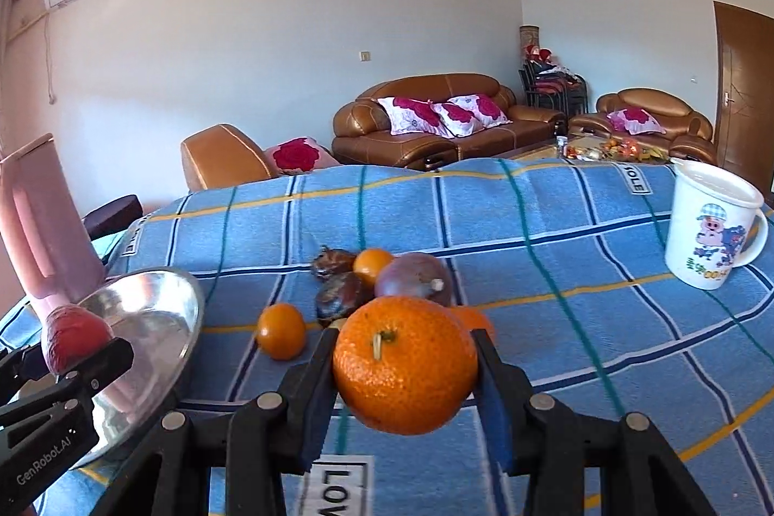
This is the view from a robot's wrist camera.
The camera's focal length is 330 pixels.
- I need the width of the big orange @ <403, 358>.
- roughly 42mm
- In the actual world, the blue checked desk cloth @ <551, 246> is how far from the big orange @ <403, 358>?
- roughly 258mm
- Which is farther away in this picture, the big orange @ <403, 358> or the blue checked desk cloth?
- the blue checked desk cloth
